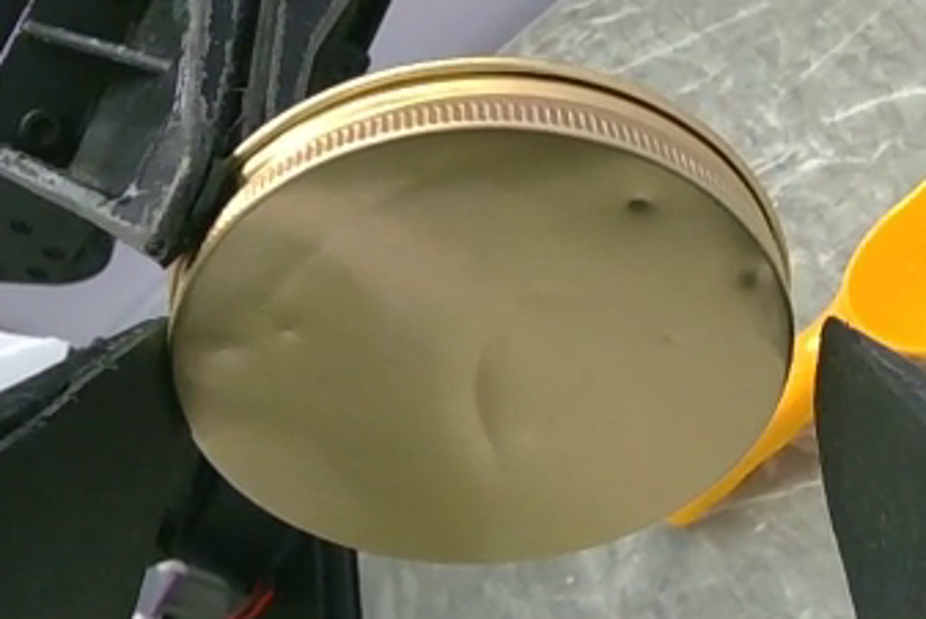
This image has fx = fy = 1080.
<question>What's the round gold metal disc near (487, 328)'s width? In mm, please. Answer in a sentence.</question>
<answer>Width-wise, the round gold metal disc near (487, 328) comes in at 76 millimeters.</answer>
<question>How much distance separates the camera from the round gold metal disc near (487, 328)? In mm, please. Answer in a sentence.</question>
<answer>Seen from the camera, the round gold metal disc near (487, 328) lies at a depth of 133 millimeters.</answer>
